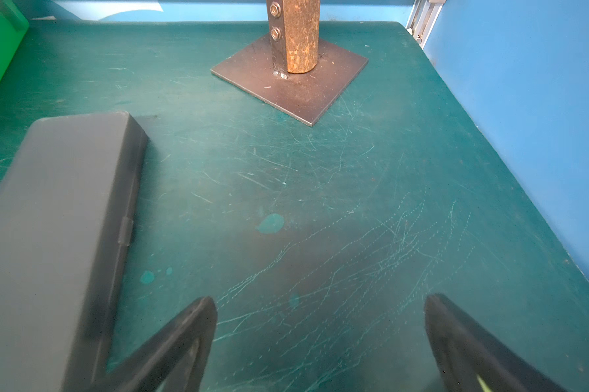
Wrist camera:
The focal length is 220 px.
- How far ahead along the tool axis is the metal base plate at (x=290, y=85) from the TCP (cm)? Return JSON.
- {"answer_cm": 22.0}
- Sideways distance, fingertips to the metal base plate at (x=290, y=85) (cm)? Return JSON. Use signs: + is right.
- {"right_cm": -3.2}
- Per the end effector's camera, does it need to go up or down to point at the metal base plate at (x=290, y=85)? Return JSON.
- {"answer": "up"}
